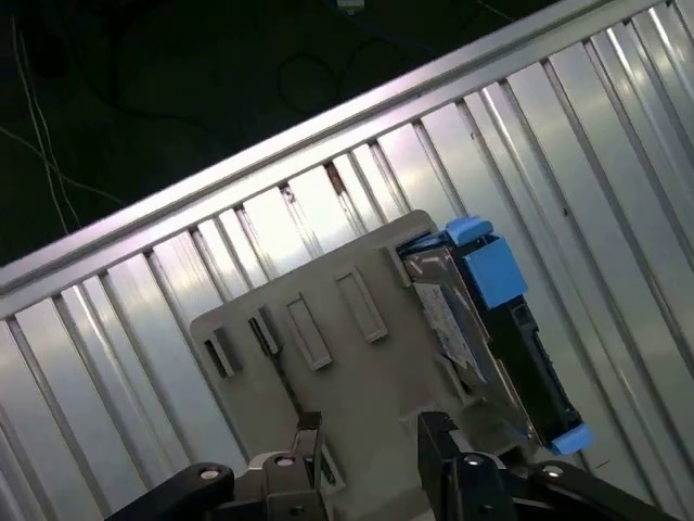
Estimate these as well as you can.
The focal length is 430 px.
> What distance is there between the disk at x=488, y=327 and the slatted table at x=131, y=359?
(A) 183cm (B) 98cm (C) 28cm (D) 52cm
(C)
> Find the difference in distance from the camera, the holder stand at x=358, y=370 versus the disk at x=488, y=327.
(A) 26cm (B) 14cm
(B)
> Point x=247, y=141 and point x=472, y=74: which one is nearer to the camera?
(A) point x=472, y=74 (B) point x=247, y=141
(A)
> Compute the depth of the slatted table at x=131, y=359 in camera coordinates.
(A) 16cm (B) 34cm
(B)
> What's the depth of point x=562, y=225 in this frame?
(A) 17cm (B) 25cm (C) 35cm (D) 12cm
(C)
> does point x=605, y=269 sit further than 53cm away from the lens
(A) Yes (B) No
(B)
